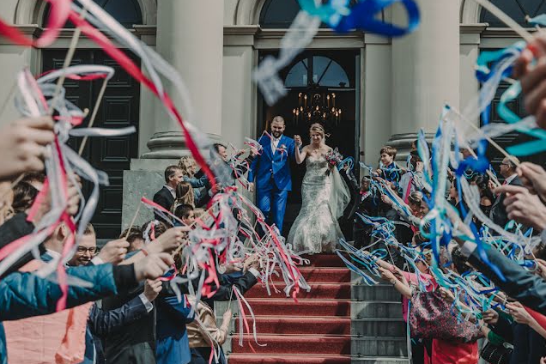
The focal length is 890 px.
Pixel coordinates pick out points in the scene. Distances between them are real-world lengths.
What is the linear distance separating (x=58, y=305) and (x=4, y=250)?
416mm

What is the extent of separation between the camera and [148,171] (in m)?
14.6

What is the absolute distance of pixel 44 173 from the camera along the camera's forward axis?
4.80 m

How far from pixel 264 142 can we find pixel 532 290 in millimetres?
11188

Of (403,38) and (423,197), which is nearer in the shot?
(423,197)

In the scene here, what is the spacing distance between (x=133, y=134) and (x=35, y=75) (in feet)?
7.49

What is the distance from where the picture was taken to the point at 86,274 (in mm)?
3962

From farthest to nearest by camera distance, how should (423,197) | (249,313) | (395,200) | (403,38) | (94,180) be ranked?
(403,38) > (249,313) > (395,200) > (423,197) > (94,180)

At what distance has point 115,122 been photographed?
56.5ft

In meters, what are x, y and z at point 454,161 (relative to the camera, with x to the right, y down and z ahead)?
(0.81, -0.09, 3.94)

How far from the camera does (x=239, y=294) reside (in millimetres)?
8253

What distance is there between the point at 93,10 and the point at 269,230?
620 centimetres

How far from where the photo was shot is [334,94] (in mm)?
17670

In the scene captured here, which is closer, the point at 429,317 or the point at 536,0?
the point at 429,317

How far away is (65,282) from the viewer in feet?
12.2

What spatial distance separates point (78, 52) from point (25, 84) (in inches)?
565

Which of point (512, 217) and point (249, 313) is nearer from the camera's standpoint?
point (512, 217)

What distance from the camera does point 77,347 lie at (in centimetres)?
532

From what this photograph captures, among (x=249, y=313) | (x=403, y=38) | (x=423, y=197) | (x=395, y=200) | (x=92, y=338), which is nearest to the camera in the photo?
(x=92, y=338)

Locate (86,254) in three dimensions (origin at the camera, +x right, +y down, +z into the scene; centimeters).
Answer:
(-126, 49, 607)

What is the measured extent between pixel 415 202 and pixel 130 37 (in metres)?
6.85

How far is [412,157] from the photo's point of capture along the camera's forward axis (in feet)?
41.2

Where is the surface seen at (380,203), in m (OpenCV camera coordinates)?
(1.63, 0.33, 13.47)
